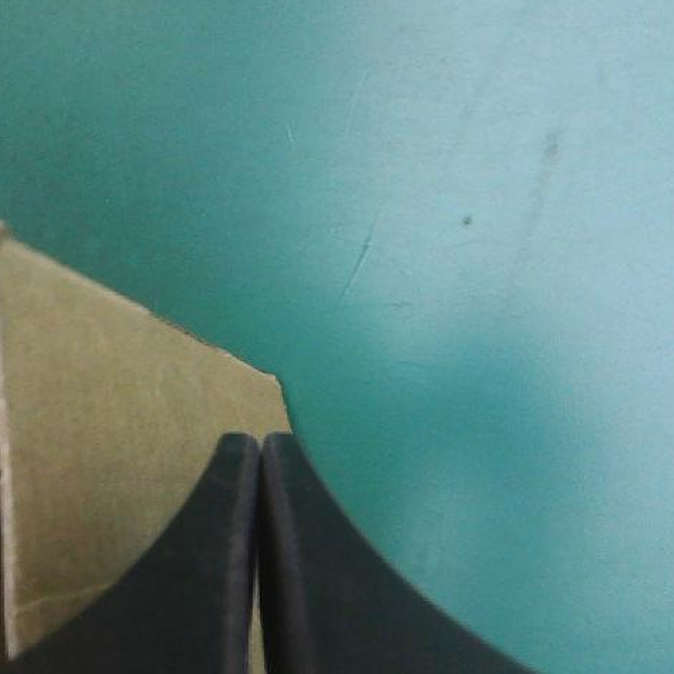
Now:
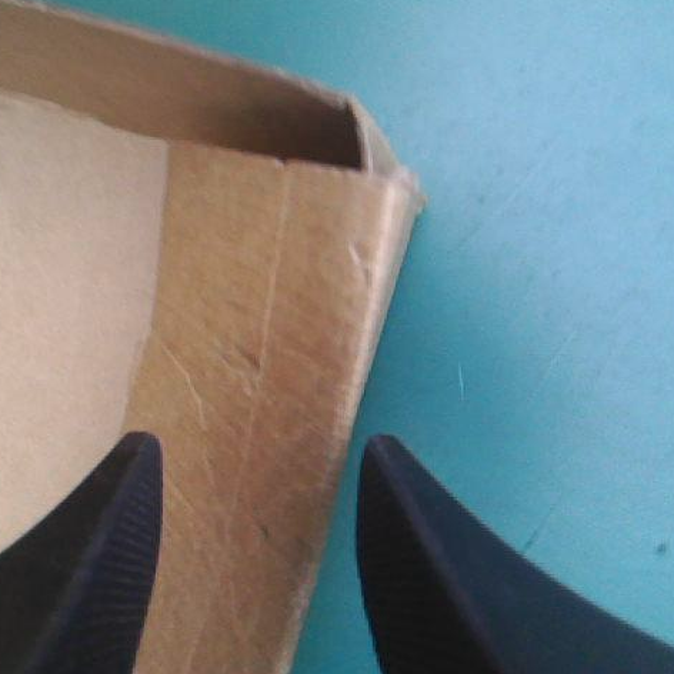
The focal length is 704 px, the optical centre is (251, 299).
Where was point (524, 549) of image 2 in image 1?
[363, 252]
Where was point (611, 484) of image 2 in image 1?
[417, 181]
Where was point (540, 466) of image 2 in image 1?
[362, 183]
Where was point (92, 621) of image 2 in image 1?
on the gripper
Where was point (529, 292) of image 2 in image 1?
[327, 49]
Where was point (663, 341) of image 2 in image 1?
[430, 57]
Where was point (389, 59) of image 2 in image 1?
out of view
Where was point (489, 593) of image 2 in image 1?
on the gripper
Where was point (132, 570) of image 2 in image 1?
on the gripper
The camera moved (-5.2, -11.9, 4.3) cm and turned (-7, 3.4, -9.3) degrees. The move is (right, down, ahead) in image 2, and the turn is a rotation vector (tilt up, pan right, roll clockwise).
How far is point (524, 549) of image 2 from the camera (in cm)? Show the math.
Same point in image 1: (363, 252)
Lens distortion: small
Without the rotation = (363, 252) rotated by (7, -3.4, 9.3) degrees = (335, 181)
Disparity in y = 181 - 549 = -368 px
Pixels from centre = 181 - 299 = -118 px
Depth = (focal length · move down - pixels from centre · move ahead) / disparity = (704 · (-11.9) - (-118) · 4.3) / (-368) = (-8377.6 - (-507.4)) / (-368) = -7870.2 / (-368) = 21.4 cm
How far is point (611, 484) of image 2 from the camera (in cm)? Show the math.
Same point in image 1: (417, 181)
Lens distortion: small
Without the rotation = (417, 181) rotated by (7, -3.4, 9.3) degrees = (401, 119)
Disparity in y = 119 - 484 = -365 px
Pixels from centre = 119 - 299 = -180 px
Depth = (focal length · move down - pixels from centre · move ahead) / disparity = (704 · (-11.9) - (-180) · 4.3) / (-365) = (-8377.6 - (-774)) / (-365) = -7603.6 / (-365) = 20.8 cm
